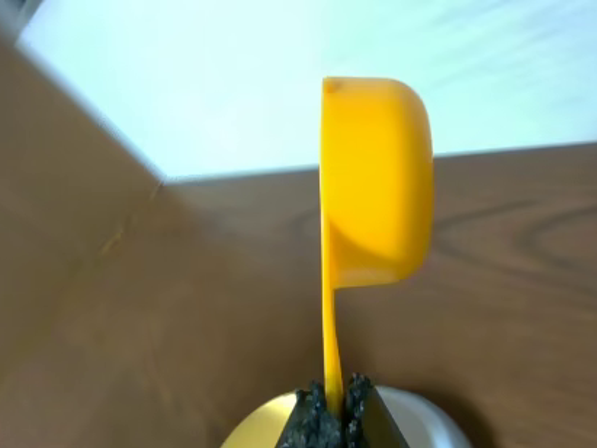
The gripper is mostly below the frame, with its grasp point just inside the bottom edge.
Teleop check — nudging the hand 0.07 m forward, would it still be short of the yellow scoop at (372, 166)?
No
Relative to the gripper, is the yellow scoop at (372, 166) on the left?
No
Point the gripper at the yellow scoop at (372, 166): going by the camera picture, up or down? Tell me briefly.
Up, toward the yellow scoop at (372, 166).
